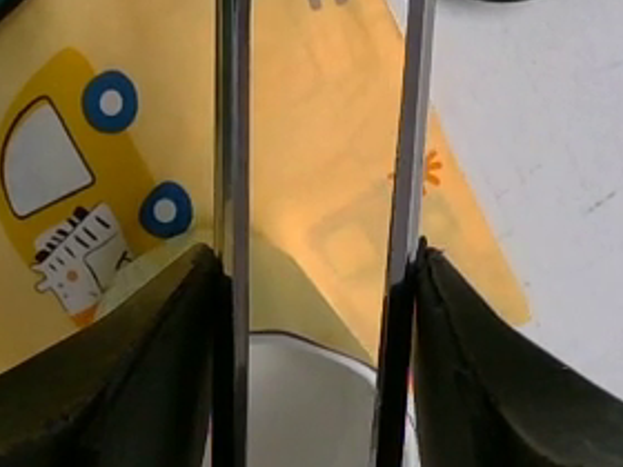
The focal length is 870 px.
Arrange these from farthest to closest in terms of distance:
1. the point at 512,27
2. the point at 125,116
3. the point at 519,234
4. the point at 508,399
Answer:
the point at 519,234 > the point at 512,27 > the point at 125,116 > the point at 508,399

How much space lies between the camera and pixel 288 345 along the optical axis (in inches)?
7.71

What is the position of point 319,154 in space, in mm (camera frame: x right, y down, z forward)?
(3, -27, 298)

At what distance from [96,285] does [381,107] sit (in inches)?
4.40

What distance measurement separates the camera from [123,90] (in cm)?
27.4

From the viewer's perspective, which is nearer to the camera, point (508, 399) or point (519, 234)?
point (508, 399)

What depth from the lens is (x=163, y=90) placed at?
10.93 inches

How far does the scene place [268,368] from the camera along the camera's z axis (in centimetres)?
19.7

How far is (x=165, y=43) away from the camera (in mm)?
274

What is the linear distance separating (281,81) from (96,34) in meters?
0.060

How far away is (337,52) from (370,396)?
129 mm

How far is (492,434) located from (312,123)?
22.6 cm

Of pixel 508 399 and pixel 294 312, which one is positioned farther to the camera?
pixel 294 312

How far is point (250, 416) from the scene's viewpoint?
0.200m

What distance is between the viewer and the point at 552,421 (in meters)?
0.076

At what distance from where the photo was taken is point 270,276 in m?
0.248

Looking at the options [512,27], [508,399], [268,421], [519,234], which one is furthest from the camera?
[519,234]

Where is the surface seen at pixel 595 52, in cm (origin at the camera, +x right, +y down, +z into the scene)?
(10.4, -6.6, 31.0)

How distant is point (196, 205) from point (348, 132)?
57mm

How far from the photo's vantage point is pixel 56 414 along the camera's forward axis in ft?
0.261

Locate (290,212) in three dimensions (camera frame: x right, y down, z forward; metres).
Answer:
(-0.007, -0.008, 0.302)

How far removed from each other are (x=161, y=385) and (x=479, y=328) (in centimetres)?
3.8

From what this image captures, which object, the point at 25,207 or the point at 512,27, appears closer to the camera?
the point at 25,207
